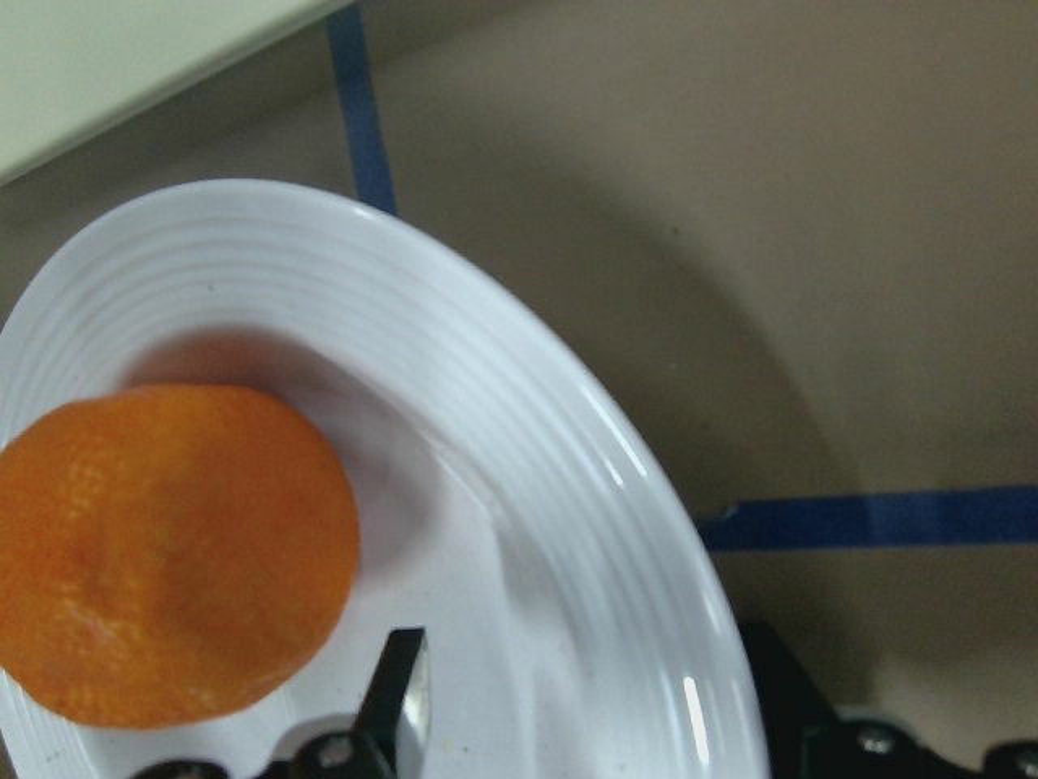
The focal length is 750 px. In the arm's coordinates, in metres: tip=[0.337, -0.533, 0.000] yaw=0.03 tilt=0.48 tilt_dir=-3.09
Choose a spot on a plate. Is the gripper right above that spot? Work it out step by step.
Plate: at (527, 531)
Where the gripper would land: (579, 666)
Error right in the image ≈ -0.001 m
Error up in the image ≈ 0.035 m
Image right, in the arm's axes = (cos(yaw), sin(yaw)) = (cos(0.03), sin(0.03)) = (1.000, 0.030)
Image up, in the arm's axes = (-sin(yaw), cos(yaw)) = (-0.030, 1.000)
Move = error right × image right + error up × image up = -0.001 × (1.000, 0.030) + 0.035 × (-0.030, 1.000) = (-0.002, 0.035) m
New position = tip + move = (0.337, -0.533) + (-0.002, 0.035) = (0.335, -0.498) m
Length of the move = √((-0.002)² + 0.035²) = 0.035 m
Lined up (within 0.02 m)? 0.035 ≥ 0.02, so no
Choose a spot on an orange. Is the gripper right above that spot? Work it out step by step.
Orange: at (182, 539)
Where the gripper would land: (579, 666)
Error right in the image ≈ -0.056 m
Error up in the image ≈ 0.035 m
Image right, in the arm's axes = (cos(yaw), sin(yaw)) = (cos(0.03), sin(0.03)) = (1.000, 0.030)
Image up, in the arm's axes = (-sin(yaw), cos(yaw)) = (-0.030, 1.000)
Move = error right × image right + error up × image up = -0.056 × (1.000, 0.030) + 0.035 × (-0.030, 1.000) = (-0.057, 0.033) m
New position = tip + move = (0.337, -0.533) + (-0.057, 0.033) = (0.280, -0.500) m
Length of the move = √((-0.057)² + 0.033²) = 0.066 m
Lined up (within 0.02 m)? 0.066 ≥ 0.02, so no
